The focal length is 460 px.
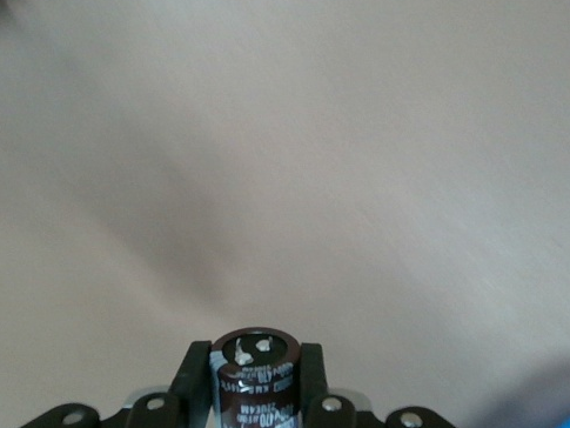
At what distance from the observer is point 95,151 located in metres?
0.220

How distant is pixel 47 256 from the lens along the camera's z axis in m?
0.232

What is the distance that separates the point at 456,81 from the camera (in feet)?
0.700

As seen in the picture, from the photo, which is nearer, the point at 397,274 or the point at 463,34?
the point at 463,34

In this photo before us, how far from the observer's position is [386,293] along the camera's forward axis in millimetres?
237

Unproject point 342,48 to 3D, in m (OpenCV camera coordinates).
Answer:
(0.027, -0.076, 0.210)

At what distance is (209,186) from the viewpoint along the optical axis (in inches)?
8.82

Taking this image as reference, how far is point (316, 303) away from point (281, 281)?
0.87 inches

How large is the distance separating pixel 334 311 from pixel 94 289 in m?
0.125

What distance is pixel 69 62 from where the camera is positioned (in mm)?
211

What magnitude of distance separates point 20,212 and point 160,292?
0.080 meters

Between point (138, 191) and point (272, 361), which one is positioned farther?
point (138, 191)

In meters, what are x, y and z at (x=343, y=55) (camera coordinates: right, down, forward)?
(0.027, -0.073, 0.211)

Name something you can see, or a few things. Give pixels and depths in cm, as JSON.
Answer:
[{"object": "electrolytic capacitor", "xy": [254, 402], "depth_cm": 13.8}]

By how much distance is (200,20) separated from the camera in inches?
8.16

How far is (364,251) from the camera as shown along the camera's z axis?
9.12 inches

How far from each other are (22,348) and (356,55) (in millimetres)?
229

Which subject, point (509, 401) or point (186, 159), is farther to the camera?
point (509, 401)
